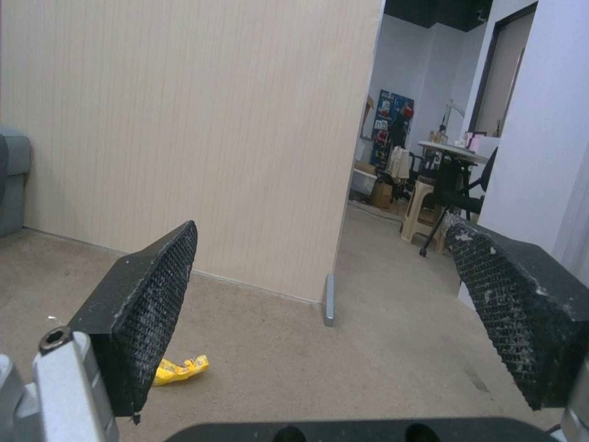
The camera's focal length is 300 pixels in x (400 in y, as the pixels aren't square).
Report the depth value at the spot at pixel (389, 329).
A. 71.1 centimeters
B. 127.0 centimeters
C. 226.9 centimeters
B. 127.0 centimeters
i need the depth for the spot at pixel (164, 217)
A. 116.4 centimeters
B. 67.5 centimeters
A. 116.4 centimeters
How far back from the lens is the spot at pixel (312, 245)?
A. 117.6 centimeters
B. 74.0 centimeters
A. 117.6 centimeters
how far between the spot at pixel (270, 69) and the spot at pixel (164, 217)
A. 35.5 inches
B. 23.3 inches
B. 23.3 inches
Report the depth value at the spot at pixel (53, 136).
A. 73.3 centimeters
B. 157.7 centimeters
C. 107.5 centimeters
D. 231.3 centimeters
C. 107.5 centimeters
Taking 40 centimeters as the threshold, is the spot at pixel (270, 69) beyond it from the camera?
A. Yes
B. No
A. Yes
